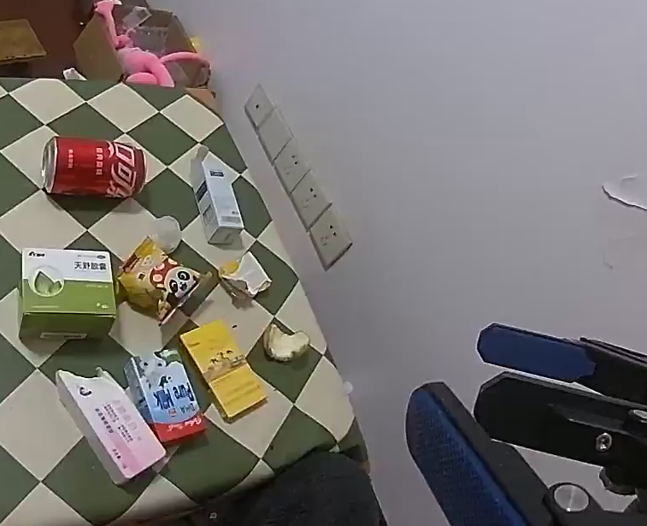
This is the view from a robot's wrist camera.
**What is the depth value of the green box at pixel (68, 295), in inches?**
That's 16.6 inches.

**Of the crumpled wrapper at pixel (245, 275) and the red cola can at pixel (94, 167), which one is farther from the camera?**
The crumpled wrapper lies farther out.

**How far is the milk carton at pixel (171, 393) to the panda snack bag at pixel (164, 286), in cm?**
Best guess: 10.7 centimetres.

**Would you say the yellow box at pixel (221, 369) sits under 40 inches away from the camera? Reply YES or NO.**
YES.

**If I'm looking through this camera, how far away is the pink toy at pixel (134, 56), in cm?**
About 110.6 centimetres.

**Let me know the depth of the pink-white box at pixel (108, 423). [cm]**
Roughly 41.0 centimetres.

